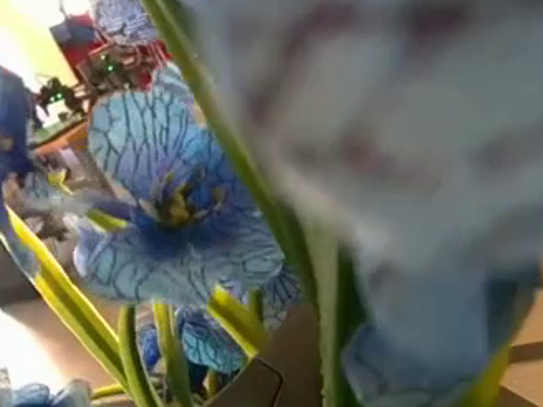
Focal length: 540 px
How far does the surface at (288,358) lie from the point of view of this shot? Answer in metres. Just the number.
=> 0.074
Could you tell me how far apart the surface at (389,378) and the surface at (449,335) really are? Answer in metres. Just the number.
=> 0.008
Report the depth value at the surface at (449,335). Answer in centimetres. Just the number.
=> 5.8
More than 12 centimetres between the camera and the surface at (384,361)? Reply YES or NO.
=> NO
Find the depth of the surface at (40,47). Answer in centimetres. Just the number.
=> 395.2
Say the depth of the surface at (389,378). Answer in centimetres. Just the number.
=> 6.0
